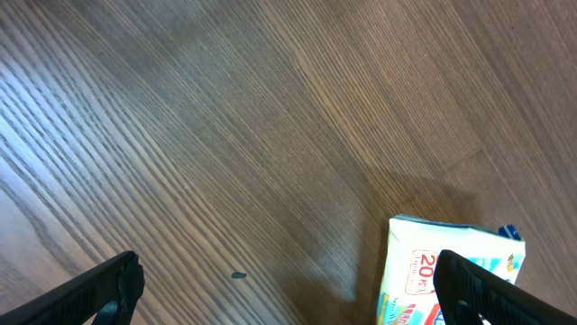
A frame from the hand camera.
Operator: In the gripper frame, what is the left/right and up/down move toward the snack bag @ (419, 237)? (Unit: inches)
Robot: right by 4, down by 3
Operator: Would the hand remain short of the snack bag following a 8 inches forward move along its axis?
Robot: no
